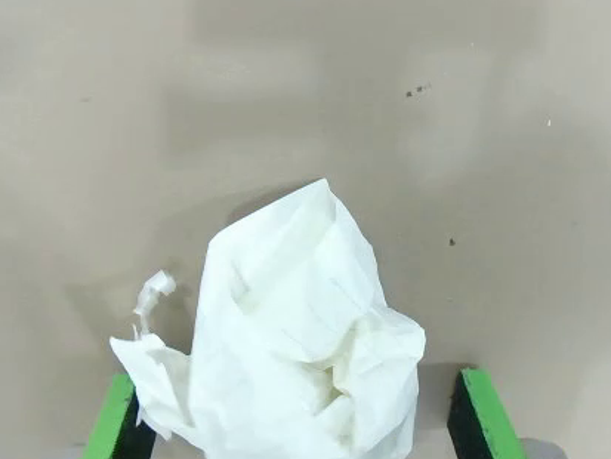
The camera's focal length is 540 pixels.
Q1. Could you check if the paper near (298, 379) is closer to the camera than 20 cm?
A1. Yes

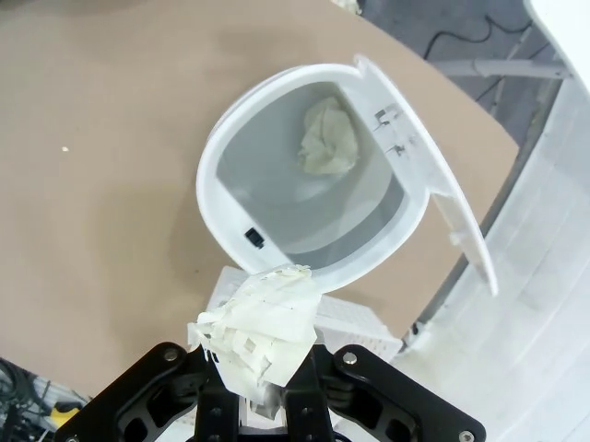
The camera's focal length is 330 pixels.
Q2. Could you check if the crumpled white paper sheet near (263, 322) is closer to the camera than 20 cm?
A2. Yes

